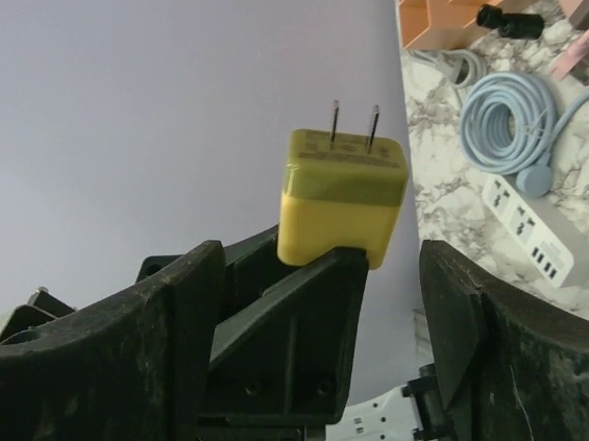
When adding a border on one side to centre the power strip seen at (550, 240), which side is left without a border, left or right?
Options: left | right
left
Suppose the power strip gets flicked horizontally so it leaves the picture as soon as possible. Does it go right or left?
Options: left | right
right
